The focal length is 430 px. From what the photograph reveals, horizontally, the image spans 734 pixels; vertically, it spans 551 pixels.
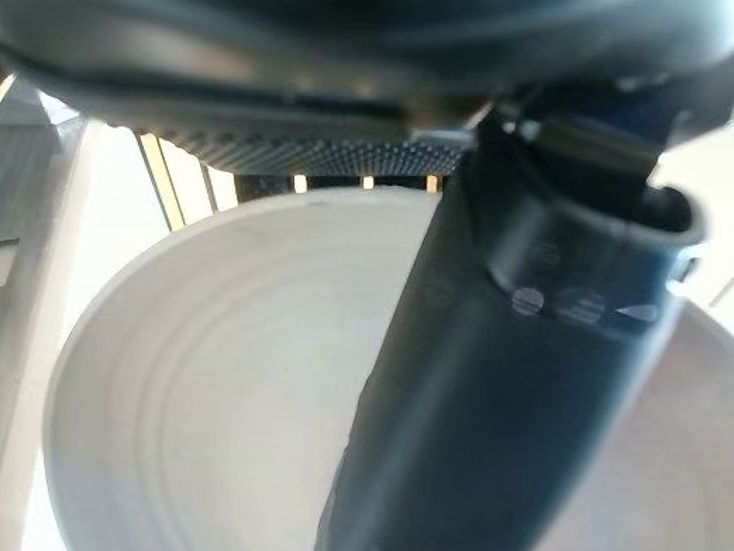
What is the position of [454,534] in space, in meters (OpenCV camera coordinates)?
(0.015, 0.044, 0.069)

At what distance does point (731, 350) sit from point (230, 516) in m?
0.16

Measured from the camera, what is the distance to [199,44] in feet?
0.16

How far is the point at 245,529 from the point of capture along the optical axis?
0.511 ft

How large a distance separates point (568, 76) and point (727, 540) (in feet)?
0.43

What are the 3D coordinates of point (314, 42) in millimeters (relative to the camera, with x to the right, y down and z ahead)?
(-5, -25, 48)

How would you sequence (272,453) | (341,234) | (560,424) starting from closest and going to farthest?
(560,424) → (341,234) → (272,453)

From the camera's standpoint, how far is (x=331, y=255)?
0.12 metres

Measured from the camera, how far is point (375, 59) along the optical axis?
0.162ft

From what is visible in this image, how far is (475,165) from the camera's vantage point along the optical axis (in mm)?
60

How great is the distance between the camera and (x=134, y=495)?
14.8cm

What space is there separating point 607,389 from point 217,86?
0.210ft

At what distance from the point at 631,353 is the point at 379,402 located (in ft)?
0.13

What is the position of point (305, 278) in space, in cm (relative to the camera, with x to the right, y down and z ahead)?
(-1.8, 0.1, 12.5)

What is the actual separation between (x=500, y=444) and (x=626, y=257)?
3.2 cm

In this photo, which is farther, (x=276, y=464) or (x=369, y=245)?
(x=276, y=464)

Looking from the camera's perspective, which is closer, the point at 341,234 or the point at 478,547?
the point at 478,547

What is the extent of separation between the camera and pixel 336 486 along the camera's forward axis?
0.270 ft

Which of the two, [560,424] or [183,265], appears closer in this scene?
[560,424]

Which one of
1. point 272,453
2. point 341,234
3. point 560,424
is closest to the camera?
point 560,424

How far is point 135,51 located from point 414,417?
0.195ft

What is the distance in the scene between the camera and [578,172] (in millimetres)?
55

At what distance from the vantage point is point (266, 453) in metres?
0.15
